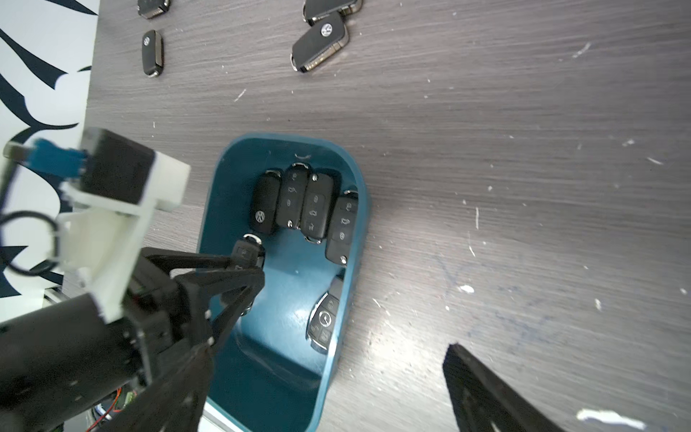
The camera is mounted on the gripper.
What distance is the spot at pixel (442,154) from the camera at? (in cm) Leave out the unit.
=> 22.0
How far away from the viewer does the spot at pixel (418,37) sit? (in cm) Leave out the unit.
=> 23.4
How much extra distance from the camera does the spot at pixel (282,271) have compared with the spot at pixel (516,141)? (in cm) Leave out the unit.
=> 8.5
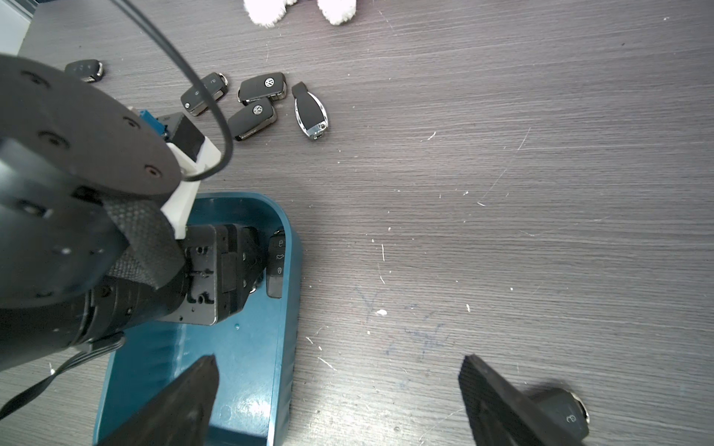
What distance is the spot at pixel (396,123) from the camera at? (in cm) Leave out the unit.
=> 29.5
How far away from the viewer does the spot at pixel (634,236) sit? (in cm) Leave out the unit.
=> 22.1
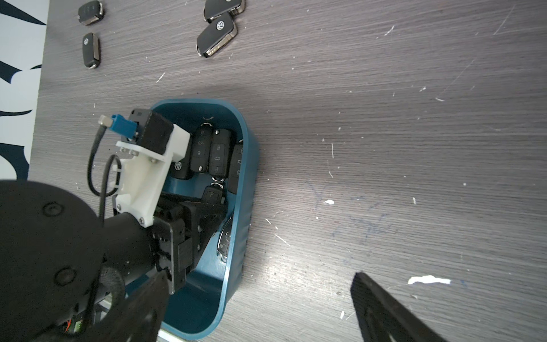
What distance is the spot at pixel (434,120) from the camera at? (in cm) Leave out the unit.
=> 19.2
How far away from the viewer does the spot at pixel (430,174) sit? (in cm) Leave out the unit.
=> 19.1
